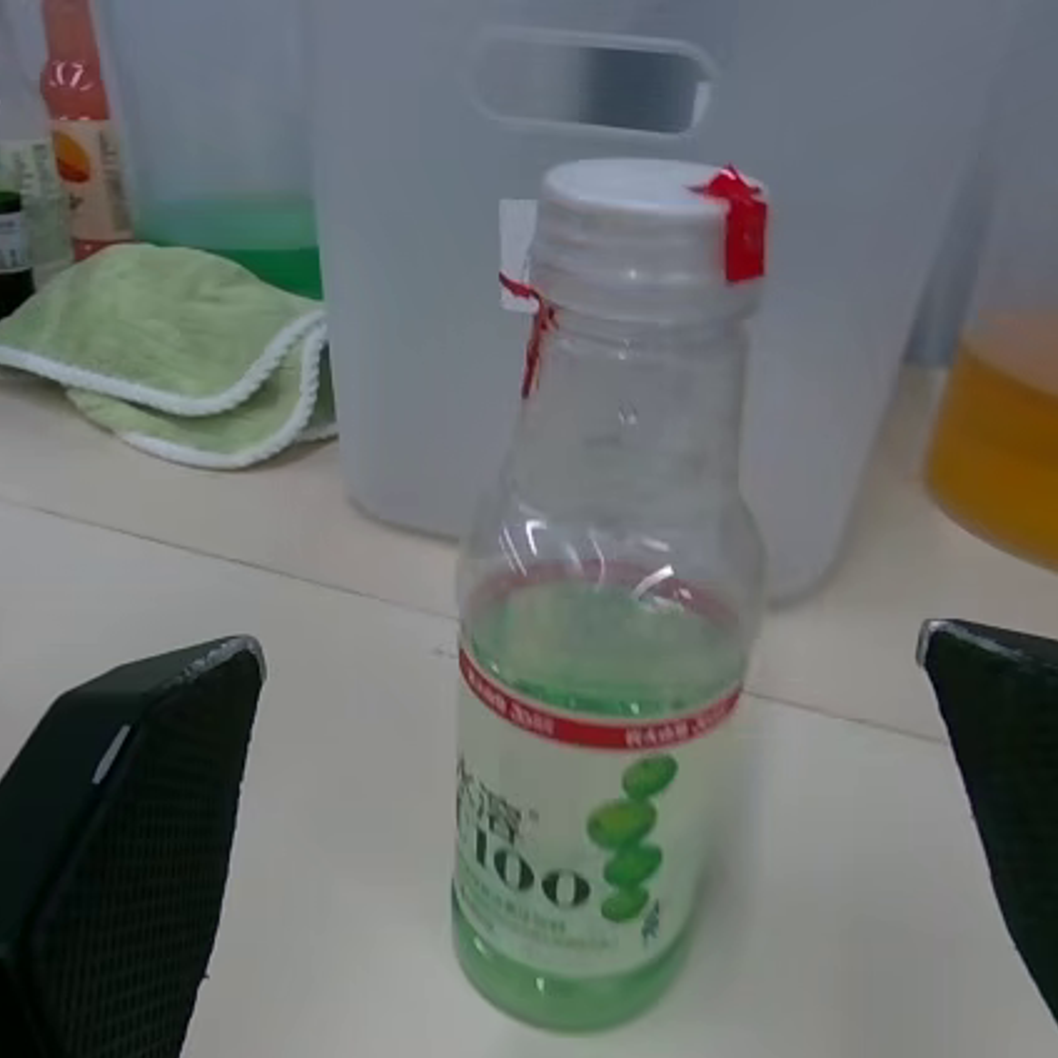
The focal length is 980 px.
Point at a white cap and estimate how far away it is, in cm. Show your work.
Pixel: (630, 243)
Edge pixels: (535, 242), (724, 242)
Span in pixels = 724 − 535 = 189 px
Physical span ≈ 3.1 cm
Distance from the camera = focal length × physical span ÷ span in pixels = 980 × 3.1 ÷ 189 = 16.1 cm
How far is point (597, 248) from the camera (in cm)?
15.5
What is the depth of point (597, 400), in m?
0.171
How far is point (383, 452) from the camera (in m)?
0.418
